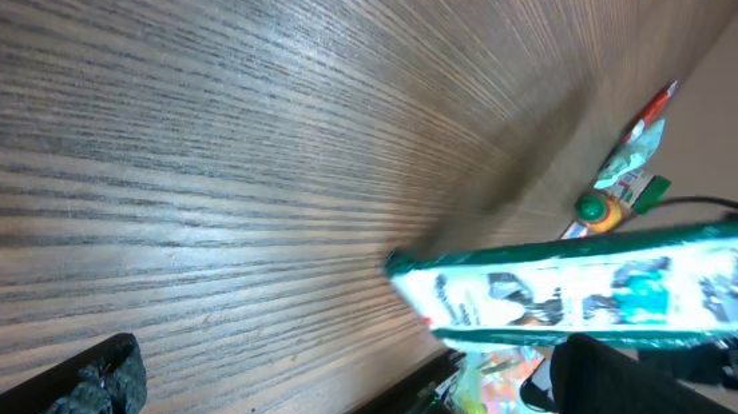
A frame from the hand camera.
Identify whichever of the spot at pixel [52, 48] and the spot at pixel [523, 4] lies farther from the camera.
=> spot at pixel [523, 4]
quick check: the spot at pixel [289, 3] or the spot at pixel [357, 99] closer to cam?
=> spot at pixel [289, 3]
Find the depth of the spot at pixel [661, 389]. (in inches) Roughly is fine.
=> 3
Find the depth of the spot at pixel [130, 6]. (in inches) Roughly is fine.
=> 3
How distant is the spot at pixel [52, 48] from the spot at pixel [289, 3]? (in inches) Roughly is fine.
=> 2
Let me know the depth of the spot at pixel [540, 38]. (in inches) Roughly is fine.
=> 9
